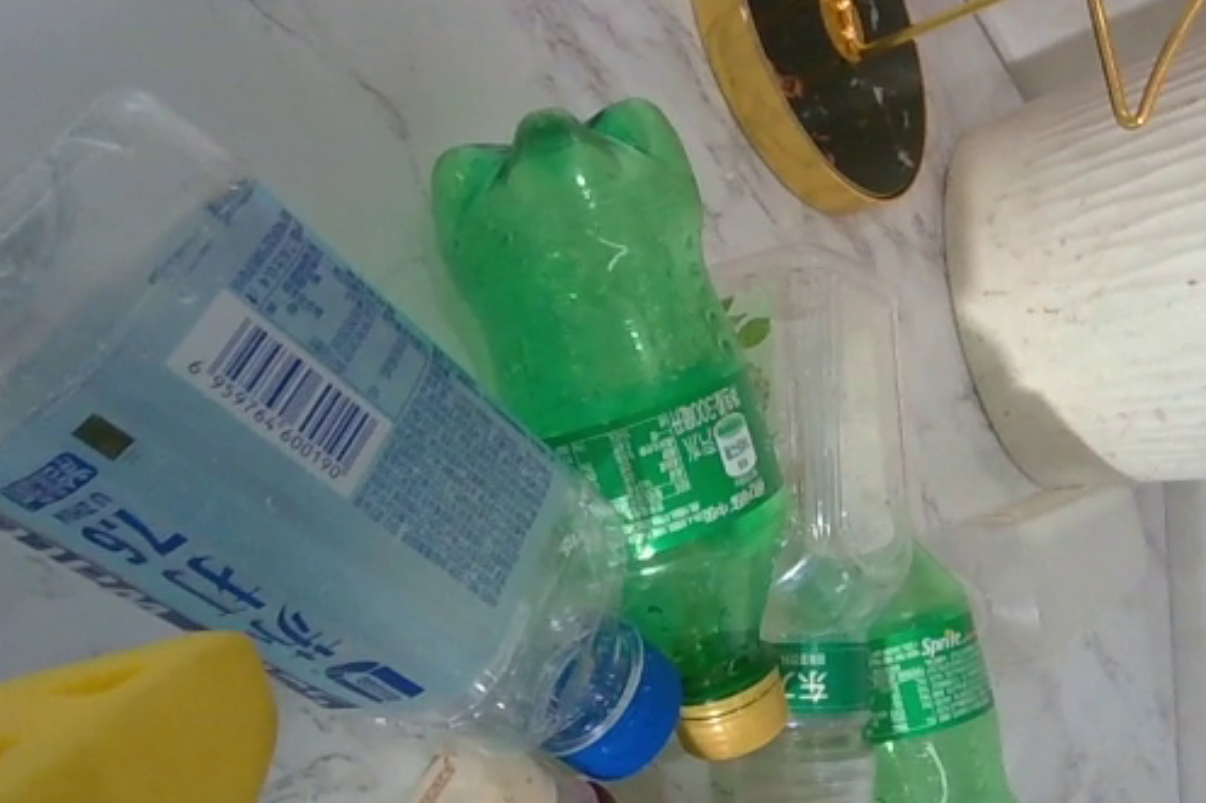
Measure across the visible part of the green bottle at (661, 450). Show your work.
Actual size ≈ 15.9 cm
Endpoints: (529, 117), (776, 737)
Size in pixels = √((776 - 529)² + (737 - 117)²) = 667 px
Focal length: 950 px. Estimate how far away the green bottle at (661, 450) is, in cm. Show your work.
Distance from the camera = focal length × actual size / size in pixels = 950 × 15.9 / 667 = 22.6 cm
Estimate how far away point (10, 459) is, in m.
0.121
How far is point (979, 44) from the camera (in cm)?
59.0
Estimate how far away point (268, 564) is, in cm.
13.8
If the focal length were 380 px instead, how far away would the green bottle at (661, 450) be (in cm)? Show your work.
Distance from the camera = focal length × actual size / size in pixels = 380 × 15.9 / 667 = 9.1 cm
